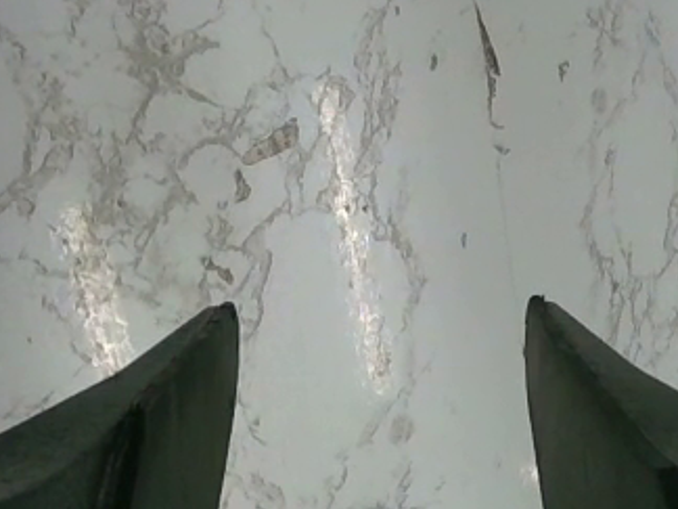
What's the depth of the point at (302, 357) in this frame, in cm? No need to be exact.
Approx. 32 cm

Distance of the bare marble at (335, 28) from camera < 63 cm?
Yes

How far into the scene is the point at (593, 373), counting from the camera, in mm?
Approx. 104 mm

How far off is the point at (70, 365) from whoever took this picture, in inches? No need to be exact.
Approx. 10 in

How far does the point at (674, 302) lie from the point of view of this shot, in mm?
Approx. 466 mm

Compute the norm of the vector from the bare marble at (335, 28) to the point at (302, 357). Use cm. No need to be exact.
Approx. 13 cm

